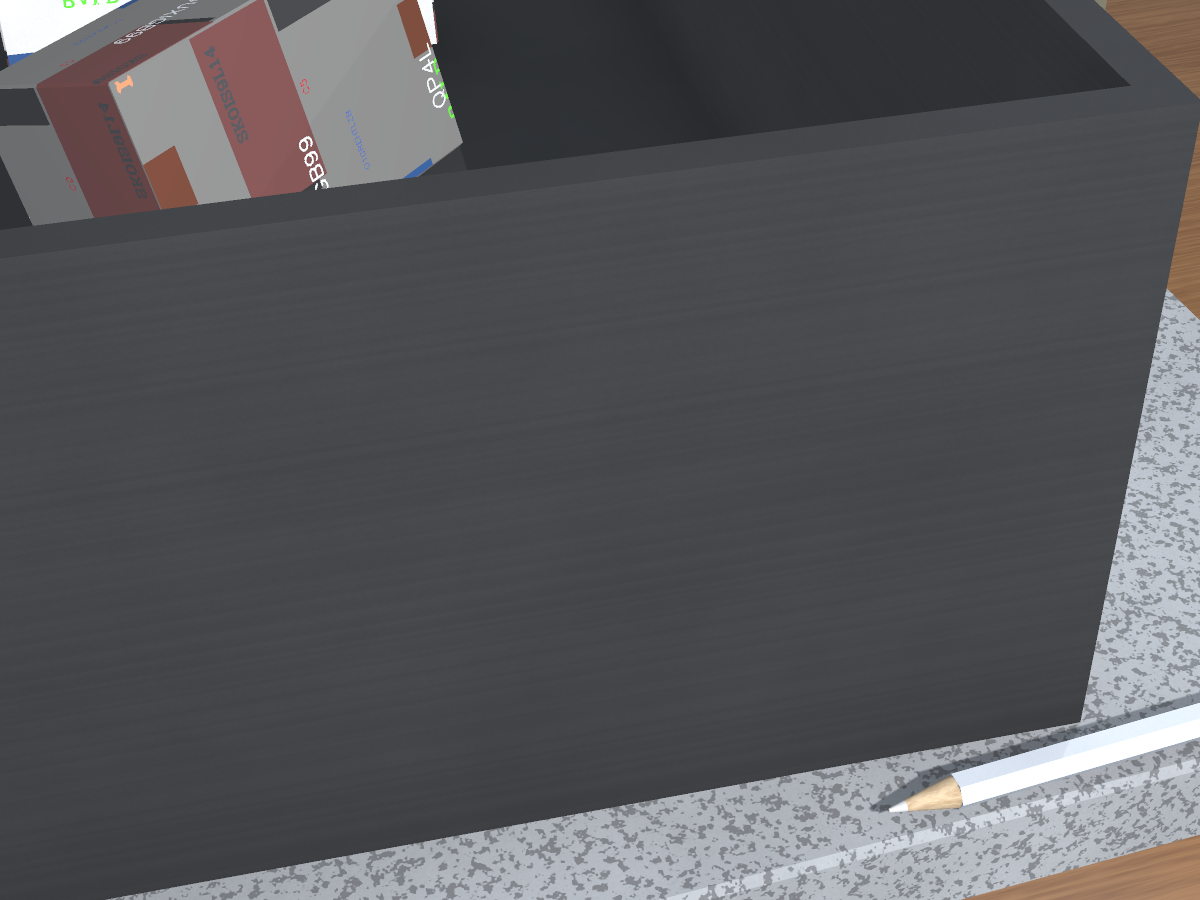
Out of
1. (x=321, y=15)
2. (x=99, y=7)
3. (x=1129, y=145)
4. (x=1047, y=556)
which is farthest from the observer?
(x=99, y=7)

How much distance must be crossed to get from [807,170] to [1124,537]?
0.214 meters

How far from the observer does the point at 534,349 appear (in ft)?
1.098

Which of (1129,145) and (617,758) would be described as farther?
(617,758)

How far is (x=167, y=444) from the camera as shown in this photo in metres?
0.331

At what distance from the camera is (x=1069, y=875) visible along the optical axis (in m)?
1.346

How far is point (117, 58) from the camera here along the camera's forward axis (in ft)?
1.599

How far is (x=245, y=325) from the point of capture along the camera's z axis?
31.8cm

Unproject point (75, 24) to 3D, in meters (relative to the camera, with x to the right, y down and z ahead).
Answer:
(-0.206, -0.167, 0.686)

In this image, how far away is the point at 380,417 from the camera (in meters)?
0.337

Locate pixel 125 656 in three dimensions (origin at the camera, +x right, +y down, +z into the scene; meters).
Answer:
(-0.098, 0.043, 0.360)

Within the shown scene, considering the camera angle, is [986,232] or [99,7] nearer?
[986,232]

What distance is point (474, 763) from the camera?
1.314ft

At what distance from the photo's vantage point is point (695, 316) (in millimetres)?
338

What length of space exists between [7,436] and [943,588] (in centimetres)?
20.5

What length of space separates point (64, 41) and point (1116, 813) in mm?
368

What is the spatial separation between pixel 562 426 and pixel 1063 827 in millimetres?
171

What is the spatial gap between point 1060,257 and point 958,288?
0.070ft

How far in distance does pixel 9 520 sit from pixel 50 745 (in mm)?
62

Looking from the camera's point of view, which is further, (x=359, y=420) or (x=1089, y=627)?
(x=1089, y=627)

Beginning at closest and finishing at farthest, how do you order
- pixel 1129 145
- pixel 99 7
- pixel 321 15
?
pixel 1129 145 < pixel 321 15 < pixel 99 7

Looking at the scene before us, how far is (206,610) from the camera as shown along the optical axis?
14.05 inches

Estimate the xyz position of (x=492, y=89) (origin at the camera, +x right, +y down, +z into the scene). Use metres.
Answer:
(-0.044, -0.148, 0.718)
